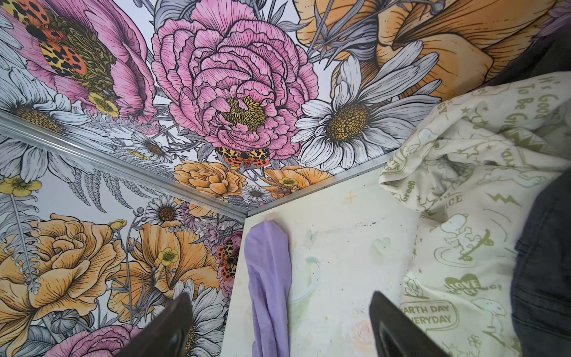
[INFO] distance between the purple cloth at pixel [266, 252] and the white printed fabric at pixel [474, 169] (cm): 50.8
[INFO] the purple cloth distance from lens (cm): 61.9
